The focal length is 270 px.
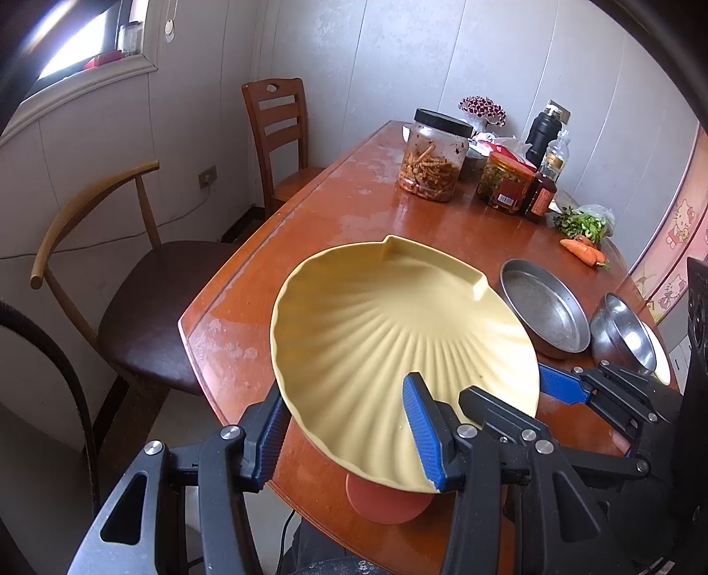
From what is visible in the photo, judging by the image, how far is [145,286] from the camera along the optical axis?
577 mm

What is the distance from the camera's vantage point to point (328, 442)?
97mm

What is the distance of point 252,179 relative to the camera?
1.296 metres

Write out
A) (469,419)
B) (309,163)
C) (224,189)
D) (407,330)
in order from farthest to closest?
(309,163), (224,189), (407,330), (469,419)

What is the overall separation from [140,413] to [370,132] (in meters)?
1.514

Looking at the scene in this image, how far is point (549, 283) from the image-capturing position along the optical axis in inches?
11.37

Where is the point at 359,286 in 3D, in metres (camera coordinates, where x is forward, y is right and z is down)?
(0.162, 0.005, -0.014)

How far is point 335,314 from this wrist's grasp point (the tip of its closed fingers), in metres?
0.037

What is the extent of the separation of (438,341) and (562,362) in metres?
0.188

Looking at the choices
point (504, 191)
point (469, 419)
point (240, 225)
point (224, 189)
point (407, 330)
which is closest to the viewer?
point (469, 419)

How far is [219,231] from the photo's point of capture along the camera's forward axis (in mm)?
1206

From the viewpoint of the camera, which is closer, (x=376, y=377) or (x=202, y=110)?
(x=376, y=377)

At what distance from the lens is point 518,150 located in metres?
0.582

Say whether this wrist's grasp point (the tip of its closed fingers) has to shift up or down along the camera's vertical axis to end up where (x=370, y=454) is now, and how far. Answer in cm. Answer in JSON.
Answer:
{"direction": "down", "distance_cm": 2.5}

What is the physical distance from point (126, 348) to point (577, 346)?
0.820 m

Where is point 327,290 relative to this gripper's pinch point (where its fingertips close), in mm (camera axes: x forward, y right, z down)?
(19, -13, -45)

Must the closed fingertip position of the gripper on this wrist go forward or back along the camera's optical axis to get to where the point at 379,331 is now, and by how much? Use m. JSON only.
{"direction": "forward", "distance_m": 0.023}

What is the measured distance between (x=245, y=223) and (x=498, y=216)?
1355mm

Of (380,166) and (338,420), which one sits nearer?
(338,420)

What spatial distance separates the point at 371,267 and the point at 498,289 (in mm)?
168

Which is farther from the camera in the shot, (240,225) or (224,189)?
(240,225)

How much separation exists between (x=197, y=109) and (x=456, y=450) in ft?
3.909

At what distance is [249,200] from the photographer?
1.380m

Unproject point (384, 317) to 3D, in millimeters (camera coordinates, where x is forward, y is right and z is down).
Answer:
(160, 19, 5)

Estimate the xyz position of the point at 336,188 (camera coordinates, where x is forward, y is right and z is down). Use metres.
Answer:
(0.375, -0.021, -0.178)

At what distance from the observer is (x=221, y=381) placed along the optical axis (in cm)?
16.7

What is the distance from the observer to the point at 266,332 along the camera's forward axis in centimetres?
19.9
